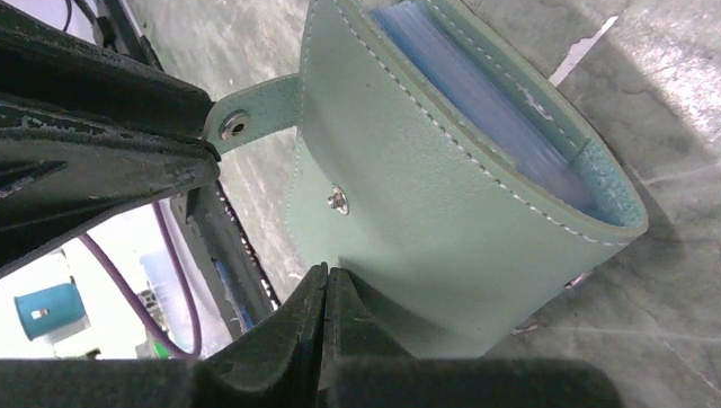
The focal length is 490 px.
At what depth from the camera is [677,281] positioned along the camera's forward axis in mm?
87

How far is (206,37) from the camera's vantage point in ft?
0.80

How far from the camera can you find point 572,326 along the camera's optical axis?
108 mm

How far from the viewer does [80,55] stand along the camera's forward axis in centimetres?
10.8

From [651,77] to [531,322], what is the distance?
62mm

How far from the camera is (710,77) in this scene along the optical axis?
7.4cm

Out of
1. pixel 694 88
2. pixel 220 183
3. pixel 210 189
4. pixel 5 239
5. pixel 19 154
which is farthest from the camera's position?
pixel 210 189

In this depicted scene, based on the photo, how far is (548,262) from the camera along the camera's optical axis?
0.09m

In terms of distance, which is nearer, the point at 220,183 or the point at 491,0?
the point at 491,0

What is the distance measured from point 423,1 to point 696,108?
6.1cm

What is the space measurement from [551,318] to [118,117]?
4.48 inches

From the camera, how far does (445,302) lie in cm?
10.8

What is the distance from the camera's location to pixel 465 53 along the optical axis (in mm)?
103

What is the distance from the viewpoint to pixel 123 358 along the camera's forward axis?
0.03 metres

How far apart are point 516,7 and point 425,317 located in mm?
70

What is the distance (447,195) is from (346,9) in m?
0.04

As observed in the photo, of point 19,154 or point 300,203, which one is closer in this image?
point 19,154

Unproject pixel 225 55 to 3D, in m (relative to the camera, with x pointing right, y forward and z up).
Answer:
(-0.063, 0.229, 0.069)

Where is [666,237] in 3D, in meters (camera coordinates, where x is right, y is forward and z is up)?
(0.053, 0.086, -0.006)

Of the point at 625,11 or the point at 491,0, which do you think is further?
the point at 491,0

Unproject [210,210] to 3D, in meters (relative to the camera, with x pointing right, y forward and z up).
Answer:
(-0.102, 0.328, -0.004)

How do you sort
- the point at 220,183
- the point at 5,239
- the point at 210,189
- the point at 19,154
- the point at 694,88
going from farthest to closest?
1. the point at 210,189
2. the point at 220,183
3. the point at 5,239
4. the point at 19,154
5. the point at 694,88

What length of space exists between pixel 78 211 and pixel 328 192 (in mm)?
66
